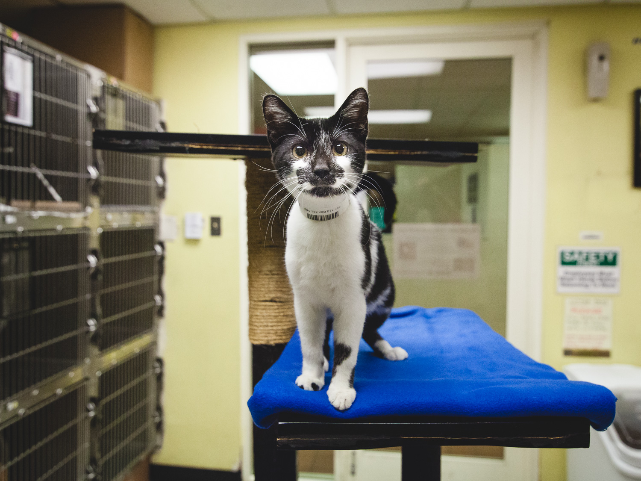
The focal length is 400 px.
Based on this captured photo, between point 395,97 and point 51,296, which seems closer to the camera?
point 51,296

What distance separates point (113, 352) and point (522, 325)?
1.83 meters

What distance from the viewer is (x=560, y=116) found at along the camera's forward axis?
1785 mm

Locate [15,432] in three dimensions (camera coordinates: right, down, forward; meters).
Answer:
(-0.92, 0.58, 1.20)

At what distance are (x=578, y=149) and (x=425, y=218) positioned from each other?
73 centimetres

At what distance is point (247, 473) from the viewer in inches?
79.0

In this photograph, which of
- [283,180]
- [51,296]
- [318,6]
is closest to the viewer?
[283,180]

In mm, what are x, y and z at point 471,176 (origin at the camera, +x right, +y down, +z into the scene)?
(720, -303, 1893)

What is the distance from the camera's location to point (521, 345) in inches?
74.7

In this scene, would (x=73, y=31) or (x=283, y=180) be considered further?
(x=73, y=31)

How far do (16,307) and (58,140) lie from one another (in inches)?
21.9

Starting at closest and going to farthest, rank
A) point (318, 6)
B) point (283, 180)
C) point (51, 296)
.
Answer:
point (283, 180)
point (51, 296)
point (318, 6)

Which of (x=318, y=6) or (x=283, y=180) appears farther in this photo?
(x=318, y=6)

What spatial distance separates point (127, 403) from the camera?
1.74 m

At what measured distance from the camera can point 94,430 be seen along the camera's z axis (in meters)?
1.50

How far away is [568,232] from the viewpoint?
5.95 feet

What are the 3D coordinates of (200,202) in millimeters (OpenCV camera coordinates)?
(-602, -188, 1993)

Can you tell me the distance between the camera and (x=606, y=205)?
1785mm

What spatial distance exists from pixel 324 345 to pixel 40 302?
106 centimetres

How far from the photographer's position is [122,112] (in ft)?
5.41

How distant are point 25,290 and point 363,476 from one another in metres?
1.67

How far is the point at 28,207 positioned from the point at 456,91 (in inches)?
69.4

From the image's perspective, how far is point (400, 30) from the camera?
1847 millimetres
